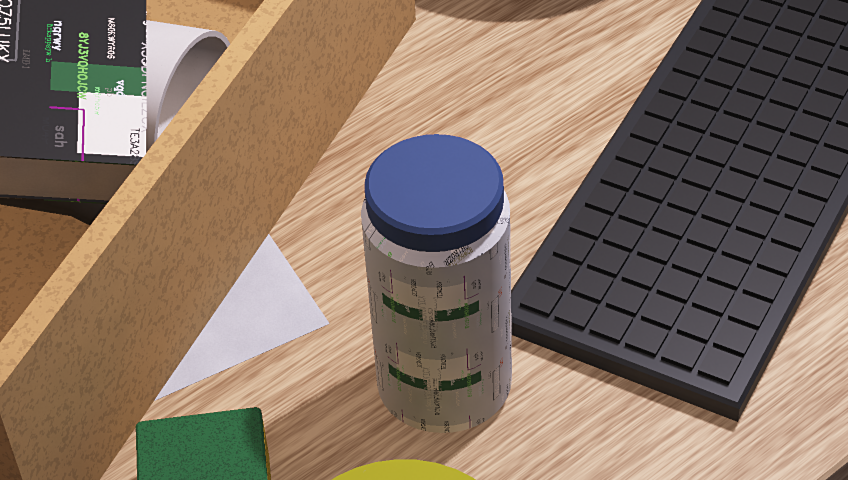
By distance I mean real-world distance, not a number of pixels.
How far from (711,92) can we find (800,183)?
7.8 centimetres

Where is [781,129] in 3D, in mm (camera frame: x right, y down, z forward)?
(191, -59, 1023)

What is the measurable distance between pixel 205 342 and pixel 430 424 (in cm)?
13.0

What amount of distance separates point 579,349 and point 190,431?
0.20 meters

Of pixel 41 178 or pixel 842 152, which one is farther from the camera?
pixel 842 152

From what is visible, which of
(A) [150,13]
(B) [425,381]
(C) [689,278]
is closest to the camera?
(B) [425,381]

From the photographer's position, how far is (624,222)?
0.98 meters

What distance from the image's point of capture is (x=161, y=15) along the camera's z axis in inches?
44.31

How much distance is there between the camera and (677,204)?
988mm

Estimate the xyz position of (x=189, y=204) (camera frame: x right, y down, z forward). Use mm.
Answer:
(-112, -17, 910)

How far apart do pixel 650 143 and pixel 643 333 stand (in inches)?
5.27

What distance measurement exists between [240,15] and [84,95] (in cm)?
21.3

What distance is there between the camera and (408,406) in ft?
2.96

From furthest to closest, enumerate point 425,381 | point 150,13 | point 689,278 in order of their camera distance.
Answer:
point 150,13 → point 689,278 → point 425,381

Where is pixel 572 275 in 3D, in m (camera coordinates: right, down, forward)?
(0.074, 0.018, 0.959)

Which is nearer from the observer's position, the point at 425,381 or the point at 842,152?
the point at 425,381

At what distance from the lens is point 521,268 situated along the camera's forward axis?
986 mm

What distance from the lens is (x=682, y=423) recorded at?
916 millimetres

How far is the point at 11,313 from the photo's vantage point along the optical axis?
0.97 m

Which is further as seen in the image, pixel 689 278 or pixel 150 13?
pixel 150 13

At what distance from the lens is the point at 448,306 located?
33.13 inches

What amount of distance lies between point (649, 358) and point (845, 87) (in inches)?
8.60

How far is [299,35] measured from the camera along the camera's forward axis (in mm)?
971
